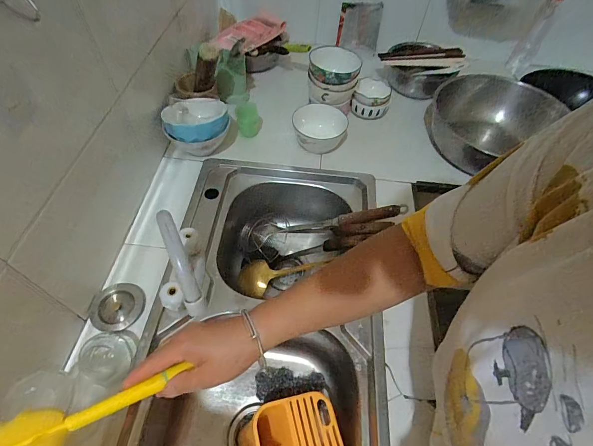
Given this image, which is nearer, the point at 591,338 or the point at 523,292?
the point at 591,338

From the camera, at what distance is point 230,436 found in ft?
2.125

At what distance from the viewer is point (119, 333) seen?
55.7 centimetres

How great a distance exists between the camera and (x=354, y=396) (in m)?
0.665

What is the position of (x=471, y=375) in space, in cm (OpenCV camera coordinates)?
(14.4, 12.4, 27.5)

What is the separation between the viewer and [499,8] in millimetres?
945

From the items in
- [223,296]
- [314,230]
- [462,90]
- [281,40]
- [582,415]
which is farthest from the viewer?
[281,40]

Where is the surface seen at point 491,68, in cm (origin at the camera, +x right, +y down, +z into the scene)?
(62.8, -49.7, 108.0)

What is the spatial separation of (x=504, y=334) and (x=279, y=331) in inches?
8.11

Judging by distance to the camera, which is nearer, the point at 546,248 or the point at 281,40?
the point at 546,248

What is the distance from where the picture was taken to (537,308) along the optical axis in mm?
239

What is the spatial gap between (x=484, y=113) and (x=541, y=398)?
820 mm

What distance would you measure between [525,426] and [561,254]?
0.391 ft

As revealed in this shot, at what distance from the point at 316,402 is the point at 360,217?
0.350 m

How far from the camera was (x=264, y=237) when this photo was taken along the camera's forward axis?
2.549 feet

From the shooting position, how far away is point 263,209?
82.4cm

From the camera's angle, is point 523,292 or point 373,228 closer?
point 523,292

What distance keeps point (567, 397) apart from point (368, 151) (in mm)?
871

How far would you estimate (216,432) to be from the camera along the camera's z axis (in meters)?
0.645

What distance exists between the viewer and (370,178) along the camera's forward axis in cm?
76.2

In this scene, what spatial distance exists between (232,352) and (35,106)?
1.873 feet

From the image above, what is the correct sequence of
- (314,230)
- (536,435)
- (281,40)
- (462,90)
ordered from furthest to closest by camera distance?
1. (281,40)
2. (462,90)
3. (314,230)
4. (536,435)

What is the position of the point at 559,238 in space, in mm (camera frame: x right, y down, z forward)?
(179, 11, 228)
